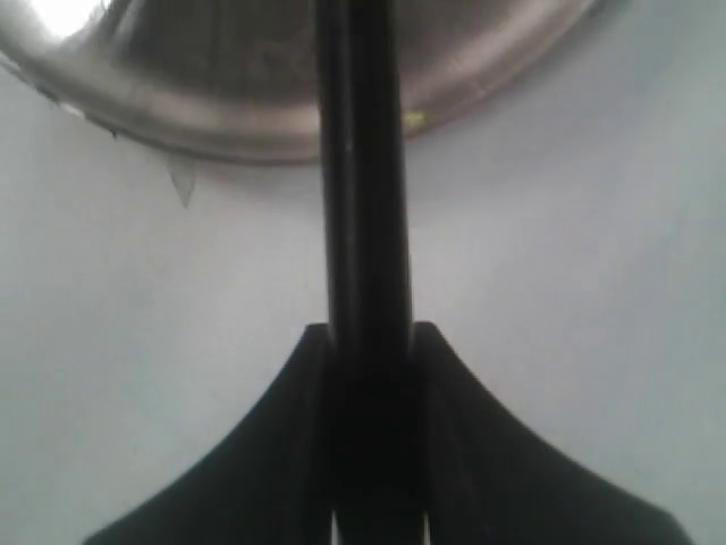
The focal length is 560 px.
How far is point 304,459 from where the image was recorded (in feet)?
0.27

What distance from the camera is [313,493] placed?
83 mm

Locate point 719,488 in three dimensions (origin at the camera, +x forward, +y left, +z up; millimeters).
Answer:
(217, -138, -93)

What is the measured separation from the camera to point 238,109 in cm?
18.8

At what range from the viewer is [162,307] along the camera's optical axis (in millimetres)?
220

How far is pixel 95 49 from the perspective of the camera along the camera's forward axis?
0.19 metres

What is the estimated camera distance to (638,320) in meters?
0.21

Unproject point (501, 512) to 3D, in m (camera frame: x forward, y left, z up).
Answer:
(0.064, -0.016, -0.030)

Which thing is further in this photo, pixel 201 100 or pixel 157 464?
pixel 157 464

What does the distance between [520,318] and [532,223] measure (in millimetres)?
36

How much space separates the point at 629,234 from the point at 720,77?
2.33 inches

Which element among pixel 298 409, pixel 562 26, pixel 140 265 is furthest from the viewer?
pixel 140 265

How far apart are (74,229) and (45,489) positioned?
0.12 metres

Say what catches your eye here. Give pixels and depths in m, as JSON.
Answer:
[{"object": "knife", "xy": [363, 192], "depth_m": 0.089}, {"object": "plate", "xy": [227, 102], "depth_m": 0.188}]

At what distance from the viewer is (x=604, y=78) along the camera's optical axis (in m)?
0.19

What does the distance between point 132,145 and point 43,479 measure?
14.9cm

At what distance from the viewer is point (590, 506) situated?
0.209ft
